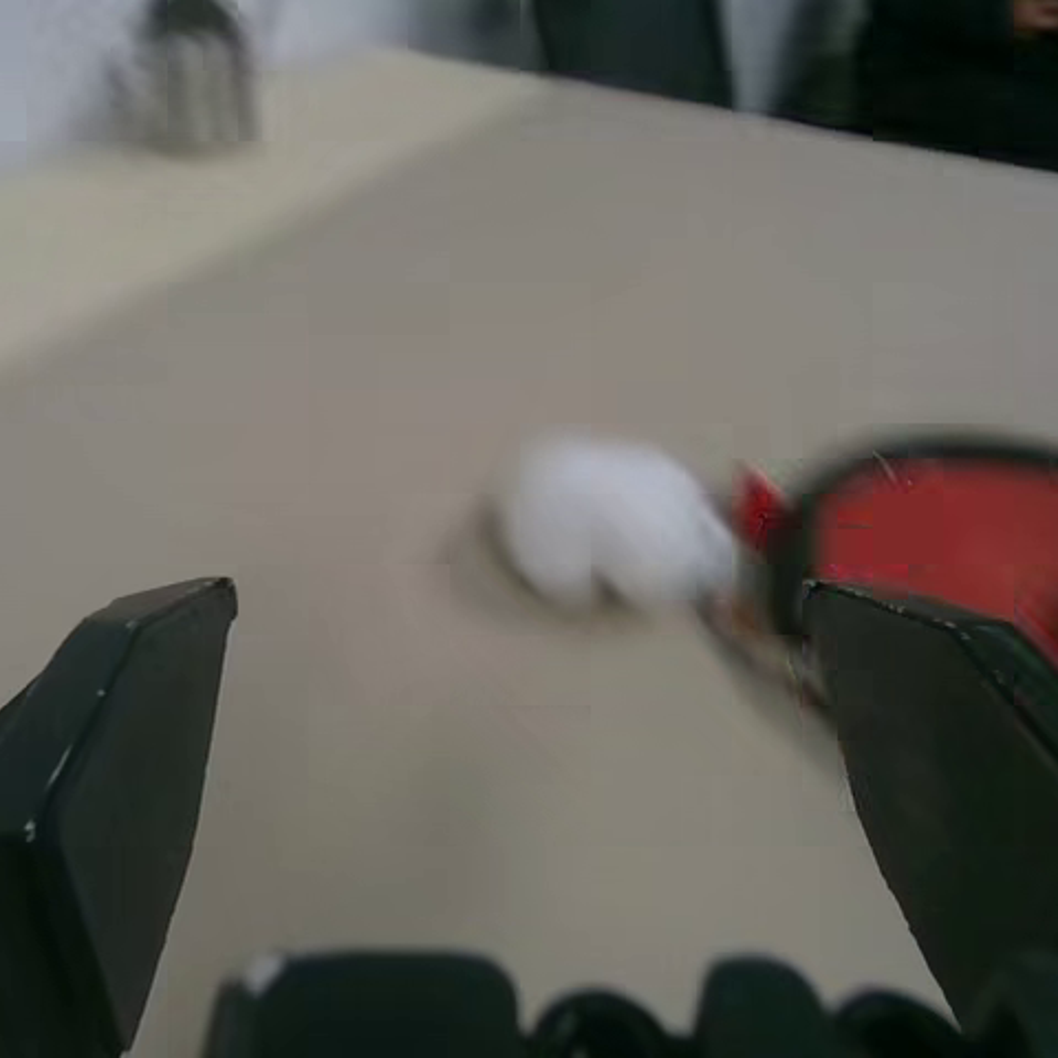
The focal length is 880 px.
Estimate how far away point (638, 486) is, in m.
0.30
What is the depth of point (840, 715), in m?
0.09
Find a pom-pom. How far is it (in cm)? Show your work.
Position in the image: (609, 523)
Edge pixels: (494, 523), (726, 523)
Size in the image = 726 - 494 = 232 px
True size ≈ 8.0 cm
Distance from the camera = focal length * true size / size in the image = 880 * 8.0 / 232 = 30.3 cm
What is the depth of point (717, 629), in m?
0.27
